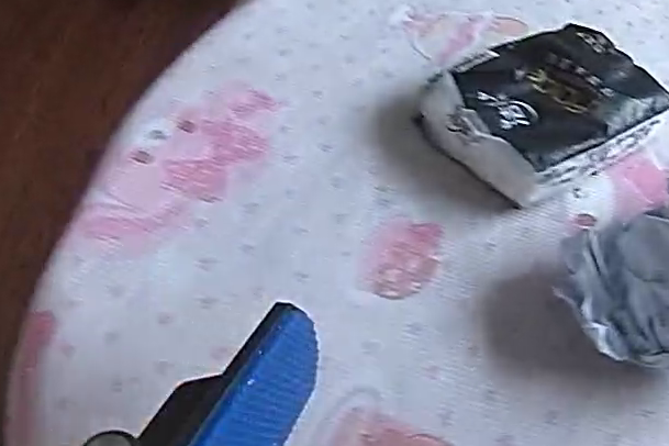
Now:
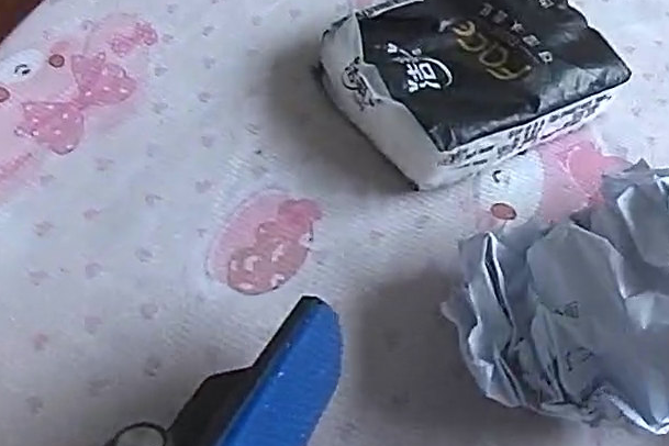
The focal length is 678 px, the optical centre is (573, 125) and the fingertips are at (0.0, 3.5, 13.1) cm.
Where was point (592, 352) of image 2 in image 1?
out of view
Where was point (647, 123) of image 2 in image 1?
out of view
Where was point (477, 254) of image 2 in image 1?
[579, 246]
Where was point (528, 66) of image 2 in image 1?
[595, 101]
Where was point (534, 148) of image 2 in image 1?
[604, 168]
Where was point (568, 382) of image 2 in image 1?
[662, 335]
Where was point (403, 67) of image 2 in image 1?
[496, 110]
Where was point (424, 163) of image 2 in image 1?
[523, 184]
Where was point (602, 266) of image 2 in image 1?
out of view
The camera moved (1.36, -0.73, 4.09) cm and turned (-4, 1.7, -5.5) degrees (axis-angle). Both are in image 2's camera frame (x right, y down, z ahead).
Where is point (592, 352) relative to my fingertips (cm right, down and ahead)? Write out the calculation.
Same point in image 1: out of view, so can't triangulate
Estimated depth ~ 12.1 cm
Right of the camera ~ 0.3 cm
Down from the camera ~ 4.2 cm
From the fingertips = (right, down, depth) - fingertips = (0.3, 4.2, 12.1) - (0.0, 3.5, 13.1) = (0.3, 0.7, -1.0) cm
Between the fingers? yes
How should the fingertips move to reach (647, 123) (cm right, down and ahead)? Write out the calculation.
Same point in image 1: out of view, so can't triangulate
Estimated depth ~ 21.7 cm
Right of the camera = (x - centre x) * depth / focal length = (647 - 573) * 21.7 / 678 = 2.4 cm
Down from the camera = (y - centre y) * depth / focal length = (123 - 125) * 21.7 / 678 = -0.1 cm
From the fingertips = (right, down, depth) - fingertips = (2.4, -0.1, 21.7) - (0.0, 3.5, 13.1) = (2.4, -3.6, 8.6) cm
Between the fingers? no
